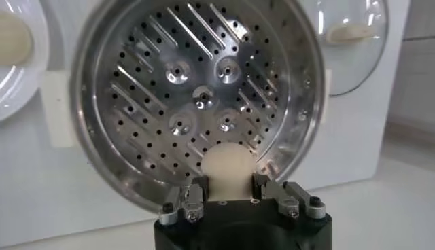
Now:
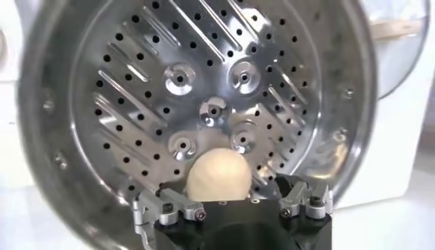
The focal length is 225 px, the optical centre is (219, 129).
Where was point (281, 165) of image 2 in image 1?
[259, 142]
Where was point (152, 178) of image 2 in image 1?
[155, 149]
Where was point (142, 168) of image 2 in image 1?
[147, 141]
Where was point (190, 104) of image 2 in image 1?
[185, 91]
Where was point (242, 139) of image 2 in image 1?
[227, 120]
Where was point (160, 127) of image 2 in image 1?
[162, 108]
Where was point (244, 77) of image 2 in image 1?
[227, 70]
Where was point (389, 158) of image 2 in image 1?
[359, 144]
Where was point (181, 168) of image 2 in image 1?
[178, 142]
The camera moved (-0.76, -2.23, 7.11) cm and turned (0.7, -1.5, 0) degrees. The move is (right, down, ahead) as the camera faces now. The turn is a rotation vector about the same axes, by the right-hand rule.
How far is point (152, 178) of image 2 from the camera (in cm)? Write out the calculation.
In image 1: (155, 149)
Lens distortion: small
Corrected for the turn = (155, 149) rotated by (-0.7, 1.5, 0) degrees = (161, 152)
Shift in y = 152 − 178 = -26 px
Pixels from centre = 152 − 129 = 23 px
Depth = (focal length × move down − pixels from centre × move ahead) / shift = (225 × (-2.23) − 23 × 7.11) / (-26) = (-501.75 − 163.53) / (-26) = -665.28 / (-26) = 25.6 cm
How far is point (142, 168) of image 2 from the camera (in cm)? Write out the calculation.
In image 1: (147, 141)
Lens distortion: small
Corrected for the turn = (147, 141) rotated by (-0.7, 1.5, 0) degrees = (153, 144)
Shift in y = 144 − 168 = -24 px
Pixels from centre = 144 − 129 = 15 px
Depth = (focal length × move down − pixels from centre × move ahead) / shift = (225 × (-2.23) − 15 × 7.11) / (-24) = (-501.75 − 106.65) / (-24) = -608.4 / (-24) = 25.3 cm
